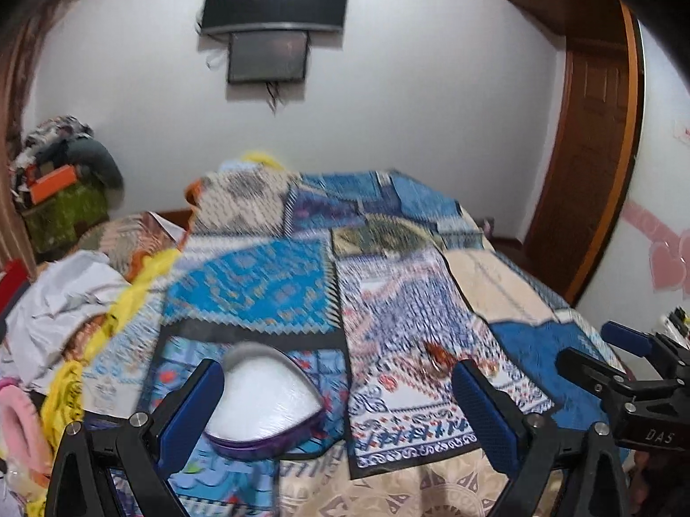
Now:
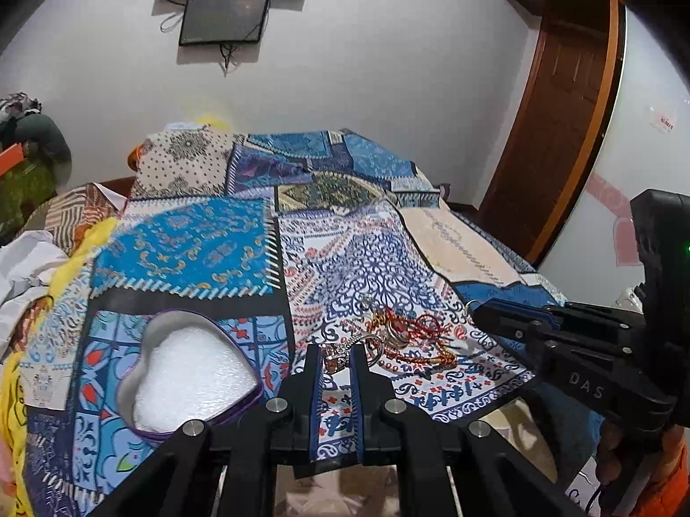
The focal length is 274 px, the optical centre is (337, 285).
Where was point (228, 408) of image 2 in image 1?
[295, 425]
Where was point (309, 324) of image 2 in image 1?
[365, 358]
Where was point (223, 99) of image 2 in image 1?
[273, 136]
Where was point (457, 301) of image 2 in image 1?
[492, 340]
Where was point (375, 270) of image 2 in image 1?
[422, 312]
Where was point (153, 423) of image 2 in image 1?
[228, 433]
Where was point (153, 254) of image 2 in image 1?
[223, 290]
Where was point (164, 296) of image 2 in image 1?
[235, 329]
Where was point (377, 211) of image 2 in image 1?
[424, 257]
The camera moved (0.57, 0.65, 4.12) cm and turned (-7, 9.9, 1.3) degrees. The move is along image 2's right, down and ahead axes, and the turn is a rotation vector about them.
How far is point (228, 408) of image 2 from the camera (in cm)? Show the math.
In image 1: (295, 425)
Lens distortion: too large to triangulate
Depth ≈ 13.6 cm
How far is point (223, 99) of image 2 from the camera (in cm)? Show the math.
In image 1: (273, 136)
Lens distortion: too large to triangulate
Depth ≈ 106.6 cm
